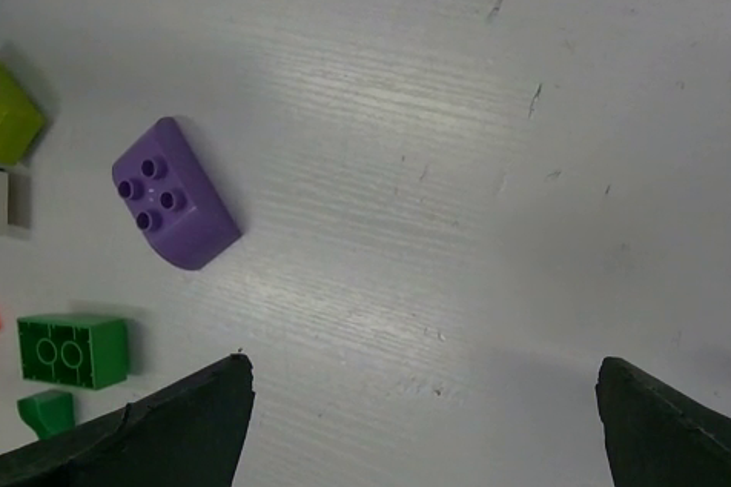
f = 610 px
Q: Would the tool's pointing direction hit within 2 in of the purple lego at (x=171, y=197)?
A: no
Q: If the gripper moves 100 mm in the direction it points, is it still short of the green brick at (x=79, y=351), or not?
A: no
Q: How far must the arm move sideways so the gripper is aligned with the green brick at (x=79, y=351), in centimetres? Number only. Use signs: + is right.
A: -16.8
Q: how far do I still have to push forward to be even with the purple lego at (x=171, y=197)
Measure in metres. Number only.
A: 0.115
